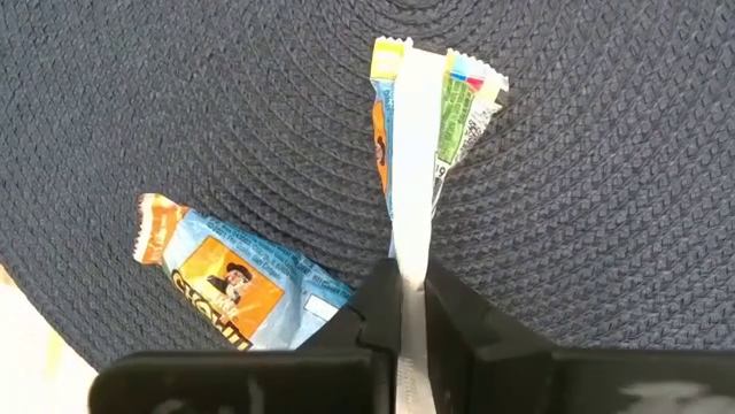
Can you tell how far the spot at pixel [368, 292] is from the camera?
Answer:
8.1 cm.
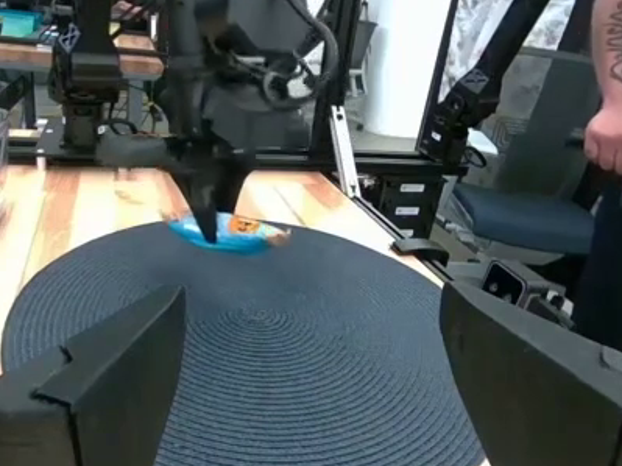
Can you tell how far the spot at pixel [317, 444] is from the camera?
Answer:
30.3 cm.
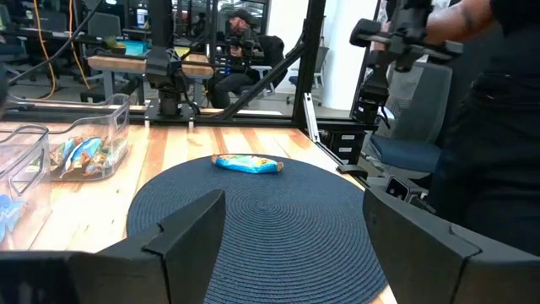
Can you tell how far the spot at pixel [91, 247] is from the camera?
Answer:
30.1 cm.
